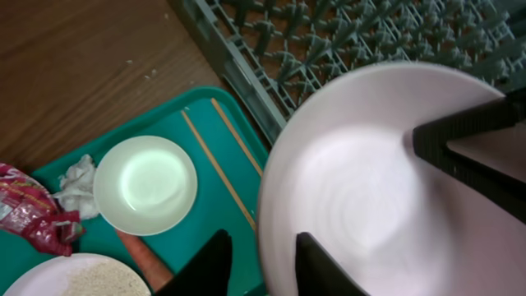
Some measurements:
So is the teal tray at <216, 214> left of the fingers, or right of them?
Left.
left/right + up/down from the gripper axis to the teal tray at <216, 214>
Left 7 centimeters, then down 18 centimeters.
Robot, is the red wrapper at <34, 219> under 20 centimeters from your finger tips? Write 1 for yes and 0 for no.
0
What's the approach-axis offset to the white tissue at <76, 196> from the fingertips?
19 centimeters.
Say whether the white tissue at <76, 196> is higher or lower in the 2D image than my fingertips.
Higher.
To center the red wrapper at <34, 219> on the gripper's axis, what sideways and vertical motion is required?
Left 28 centimeters, then down 14 centimeters.
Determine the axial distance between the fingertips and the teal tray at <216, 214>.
23 centimeters.
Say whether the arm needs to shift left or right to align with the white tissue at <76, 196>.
Left.
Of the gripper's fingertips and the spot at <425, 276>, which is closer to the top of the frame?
The gripper's fingertips.
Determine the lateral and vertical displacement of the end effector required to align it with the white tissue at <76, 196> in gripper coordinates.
Left 23 centimeters, then down 12 centimeters.
